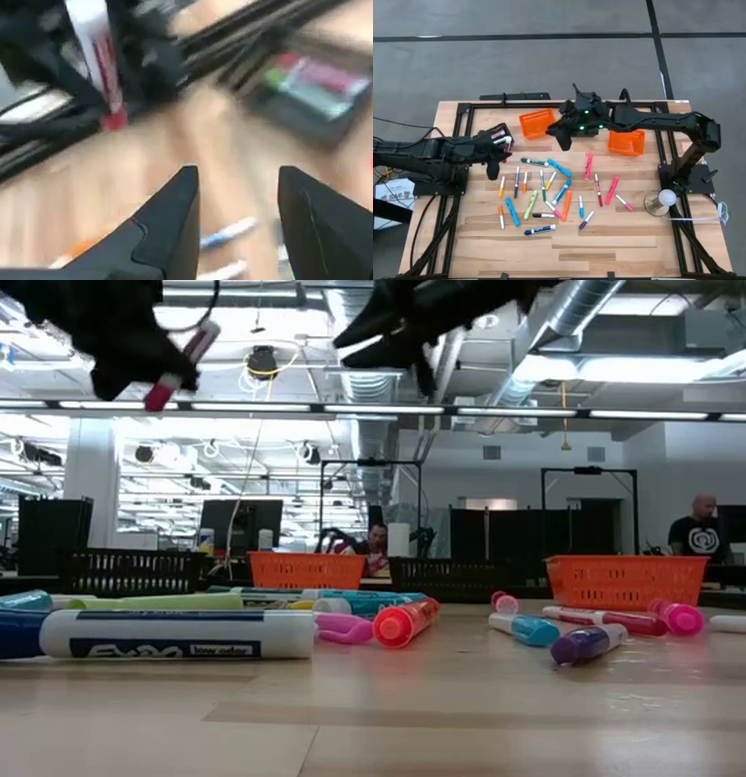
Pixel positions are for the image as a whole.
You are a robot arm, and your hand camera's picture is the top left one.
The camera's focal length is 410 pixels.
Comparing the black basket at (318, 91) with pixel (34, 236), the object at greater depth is pixel (34, 236).
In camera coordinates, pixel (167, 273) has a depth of 2.4 in.
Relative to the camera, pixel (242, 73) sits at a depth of 18.6 in.
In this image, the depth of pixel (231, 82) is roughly 18.3 in.
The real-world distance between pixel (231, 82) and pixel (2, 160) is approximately 14.3 in.
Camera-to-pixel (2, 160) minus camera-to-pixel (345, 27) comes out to 4.6 in.
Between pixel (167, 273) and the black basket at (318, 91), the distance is 15.8 in.
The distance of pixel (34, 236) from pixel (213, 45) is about 13.4 in.
